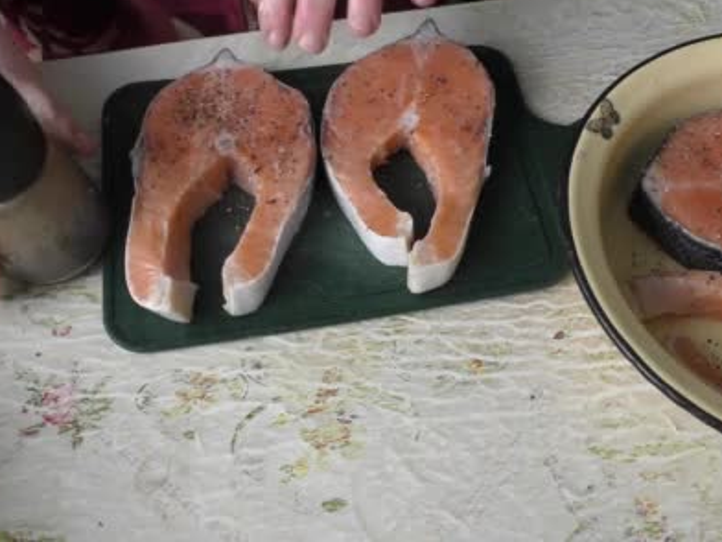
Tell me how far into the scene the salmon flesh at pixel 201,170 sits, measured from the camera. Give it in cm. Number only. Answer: 67.2
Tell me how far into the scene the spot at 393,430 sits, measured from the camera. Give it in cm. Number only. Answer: 61.6
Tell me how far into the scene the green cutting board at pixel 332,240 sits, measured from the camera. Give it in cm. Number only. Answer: 67.8
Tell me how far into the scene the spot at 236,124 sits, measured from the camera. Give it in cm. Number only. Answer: 69.5
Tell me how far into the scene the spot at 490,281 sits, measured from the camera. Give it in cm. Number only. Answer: 65.9
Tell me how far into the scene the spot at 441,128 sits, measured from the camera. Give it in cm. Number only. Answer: 69.0
